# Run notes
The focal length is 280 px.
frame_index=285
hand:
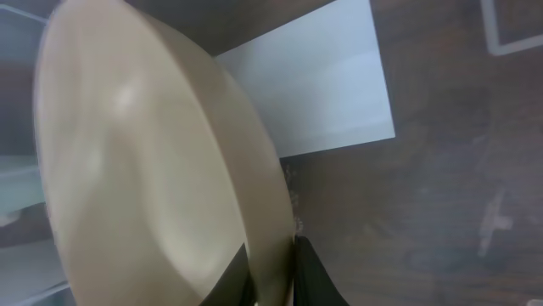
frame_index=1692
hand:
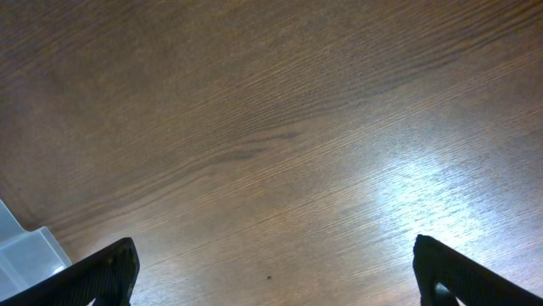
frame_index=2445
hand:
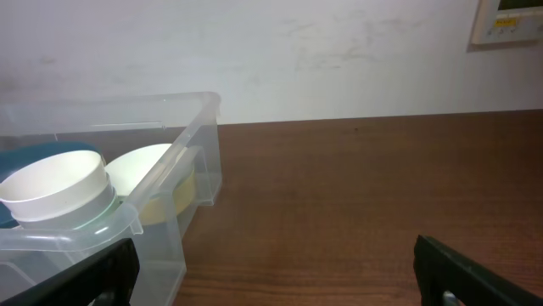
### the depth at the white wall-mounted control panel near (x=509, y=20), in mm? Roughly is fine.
About 486 millimetres from the camera.

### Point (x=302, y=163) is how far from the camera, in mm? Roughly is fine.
Roughly 465 millimetres from the viewpoint.

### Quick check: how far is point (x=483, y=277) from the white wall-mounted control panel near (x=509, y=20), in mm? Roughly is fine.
About 625 millimetres.

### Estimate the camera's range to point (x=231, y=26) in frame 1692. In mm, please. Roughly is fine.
Somewhere near 259 millimetres.

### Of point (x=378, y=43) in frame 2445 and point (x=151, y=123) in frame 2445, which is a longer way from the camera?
My answer is point (x=378, y=43) in frame 2445.

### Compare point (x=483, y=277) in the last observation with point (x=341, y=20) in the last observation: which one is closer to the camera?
Point (x=483, y=277) in the last observation is the nearer one.

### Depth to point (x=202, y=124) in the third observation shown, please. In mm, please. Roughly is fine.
Its depth is about 317 millimetres.

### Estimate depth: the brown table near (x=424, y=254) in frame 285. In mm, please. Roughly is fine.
Close to 134 millimetres.

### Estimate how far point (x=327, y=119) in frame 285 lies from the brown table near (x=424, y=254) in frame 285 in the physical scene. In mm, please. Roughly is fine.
I get 83 millimetres.

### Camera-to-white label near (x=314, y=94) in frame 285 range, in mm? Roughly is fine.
It's about 153 millimetres away.

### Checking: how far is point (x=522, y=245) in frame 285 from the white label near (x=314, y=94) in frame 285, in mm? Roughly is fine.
Straight line: 114 millimetres.

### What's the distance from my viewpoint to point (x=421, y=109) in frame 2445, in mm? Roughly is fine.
Roughly 588 millimetres.

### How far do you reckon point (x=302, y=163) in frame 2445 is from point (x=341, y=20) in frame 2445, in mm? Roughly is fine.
286 millimetres

